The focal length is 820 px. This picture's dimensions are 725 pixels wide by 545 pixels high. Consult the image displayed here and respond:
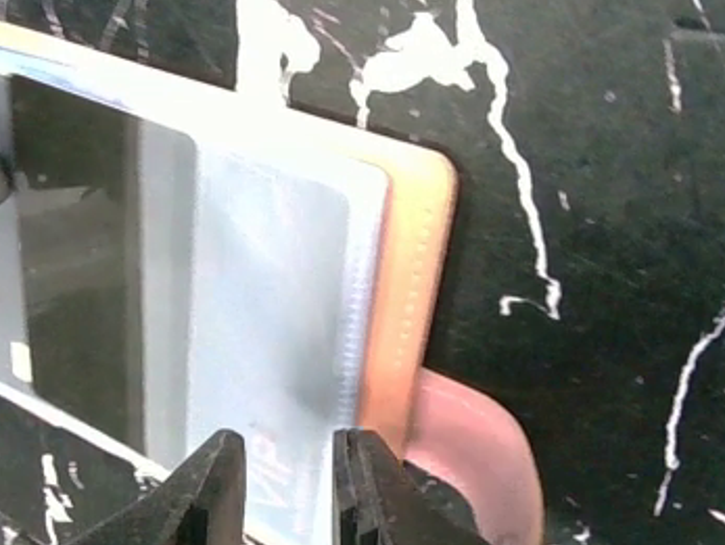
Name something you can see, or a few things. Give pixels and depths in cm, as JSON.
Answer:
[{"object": "card holder", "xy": [268, 291], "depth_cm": 16.3}]

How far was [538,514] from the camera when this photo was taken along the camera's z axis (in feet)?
0.499

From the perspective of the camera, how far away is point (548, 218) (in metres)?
0.133

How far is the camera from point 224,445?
133mm

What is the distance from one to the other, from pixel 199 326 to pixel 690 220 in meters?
0.101

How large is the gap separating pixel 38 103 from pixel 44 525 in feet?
0.484

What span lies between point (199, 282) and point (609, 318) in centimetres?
8.4

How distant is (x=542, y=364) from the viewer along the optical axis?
0.465 ft

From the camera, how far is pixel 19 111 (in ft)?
0.603

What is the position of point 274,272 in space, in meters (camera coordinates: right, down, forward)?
(-0.017, 0.000, 0.161)

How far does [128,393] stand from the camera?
199 millimetres

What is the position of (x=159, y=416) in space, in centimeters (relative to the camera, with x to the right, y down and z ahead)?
(-4.9, 3.5, 19.6)

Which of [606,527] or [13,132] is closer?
[606,527]

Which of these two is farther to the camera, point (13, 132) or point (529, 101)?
point (13, 132)

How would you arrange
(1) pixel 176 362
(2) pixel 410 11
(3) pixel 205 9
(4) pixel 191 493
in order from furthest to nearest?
(1) pixel 176 362, (3) pixel 205 9, (2) pixel 410 11, (4) pixel 191 493

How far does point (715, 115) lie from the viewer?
11.6 cm

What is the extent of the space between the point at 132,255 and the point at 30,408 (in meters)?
0.080

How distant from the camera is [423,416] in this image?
0.156 metres
